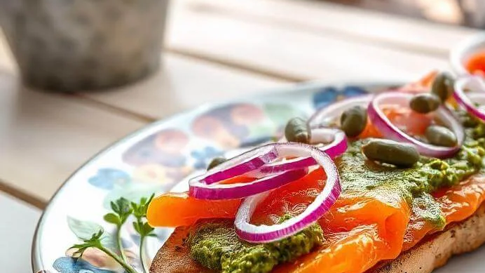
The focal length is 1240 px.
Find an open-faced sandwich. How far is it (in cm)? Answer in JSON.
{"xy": [355, 214], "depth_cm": 45.9}
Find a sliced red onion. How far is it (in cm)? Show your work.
Location: (248, 187)
Opposite edges: (189, 194), (307, 171)
Size in pixels = √((307 - 189)² + (194 - 171)²) = 120 px
Physical size ≈ 4.5 cm
Distance from the camera = focal length × physical size / size in pixels = 1240 × 4.5 / 120 = 46.5 cm
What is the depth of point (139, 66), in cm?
68.7
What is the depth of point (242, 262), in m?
0.437
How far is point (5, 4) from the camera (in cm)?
64.8
